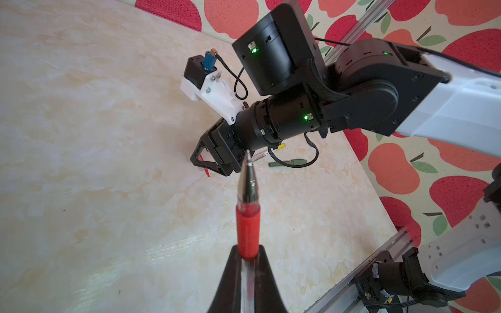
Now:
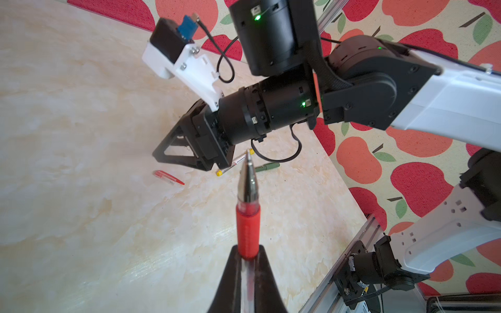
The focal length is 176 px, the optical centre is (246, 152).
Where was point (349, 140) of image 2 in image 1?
[383, 146]
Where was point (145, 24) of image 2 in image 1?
[194, 25]
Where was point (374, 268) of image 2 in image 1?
[400, 279]
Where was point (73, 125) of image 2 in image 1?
[137, 107]
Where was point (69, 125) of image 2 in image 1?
[134, 106]
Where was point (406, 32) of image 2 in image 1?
[462, 32]
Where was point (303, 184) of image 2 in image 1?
[329, 184]
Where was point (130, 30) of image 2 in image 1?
[182, 29]
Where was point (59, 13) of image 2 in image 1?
[129, 15]
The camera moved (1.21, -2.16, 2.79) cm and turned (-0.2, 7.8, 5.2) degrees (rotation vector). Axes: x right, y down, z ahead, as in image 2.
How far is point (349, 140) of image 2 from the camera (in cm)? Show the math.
In image 1: (383, 146)
Lens distortion: small
Corrected for the turn = (383, 146) rotated by (0.2, -7.8, -5.2) degrees = (347, 136)
Disparity in y = 136 - 140 = -4 px, too small to triangulate
Depth ~ 73.9 cm
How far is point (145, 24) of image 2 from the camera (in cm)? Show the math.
In image 1: (194, 25)
Lens distortion: small, but non-square pixels can throw off triangulation
Depth ~ 50.4 cm
